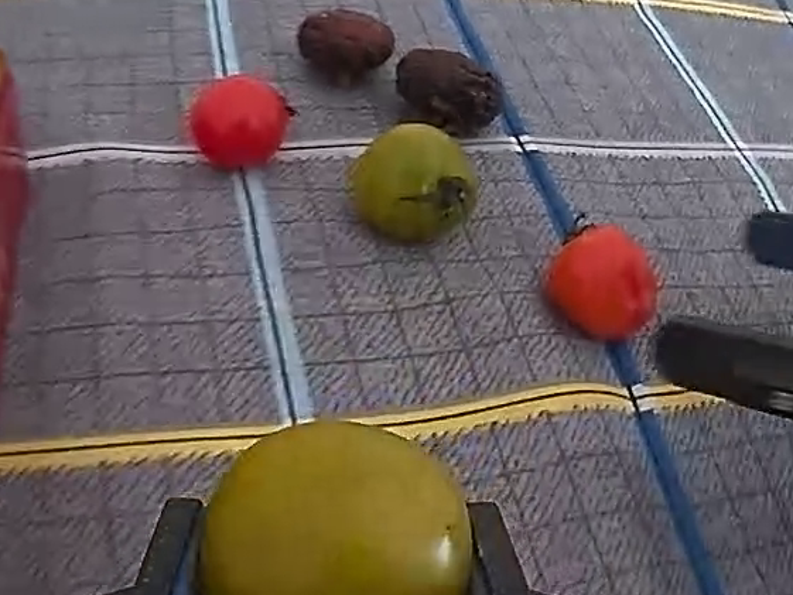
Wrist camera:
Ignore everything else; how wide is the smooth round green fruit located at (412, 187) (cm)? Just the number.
3.6
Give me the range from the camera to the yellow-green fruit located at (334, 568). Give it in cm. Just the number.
9.5
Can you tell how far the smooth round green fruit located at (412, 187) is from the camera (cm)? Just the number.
25.2
